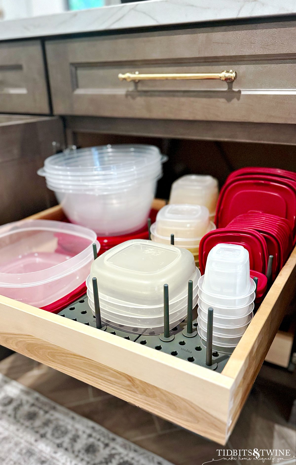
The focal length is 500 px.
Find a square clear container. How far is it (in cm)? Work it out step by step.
Pixel: (144, 309)
Edge pixels: (90, 300), (197, 301)
Span in the image = sqrt((197 - 90)^2 + (301 - 300)^2) = 107 px
True span ≈ 16.8 cm
Depth = focal length * true span / span in the image = 500 * 16.8 / 107 = 78.5 cm
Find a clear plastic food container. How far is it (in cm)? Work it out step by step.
Pixel: (106, 185)
Edge pixels: (46, 184), (156, 185)
Span in the image = sqrt((156 - 46)^2 + (185 - 184)^2) = 110 px
True span ≈ 23.3 cm
Depth = focal length * true span / span in the image = 500 * 23.3 / 110 = 105.9 cm
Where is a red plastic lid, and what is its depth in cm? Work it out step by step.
Pixel: (239, 239)
Edge pixels: (200, 241), (267, 250)
Span in the image = sqrt((267 - 200)^2 + (250 - 241)^2) = 68 px
True span ≈ 11.7 cm
Depth = focal length * true span / span in the image = 500 * 11.7 / 68 = 86.0 cm
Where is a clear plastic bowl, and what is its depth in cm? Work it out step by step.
Pixel: (103, 161)
Edge pixels: (44, 165), (161, 156)
Span in the image = sqrt((161 - 44)^2 + (165 - 156)^2) = 117 px
True span ≈ 27.8 cm
Depth = focal length * true span / span in the image = 500 * 27.8 / 117 = 118.8 cm
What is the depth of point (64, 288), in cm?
90.1
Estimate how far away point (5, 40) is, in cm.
120.7
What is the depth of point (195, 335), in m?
0.78
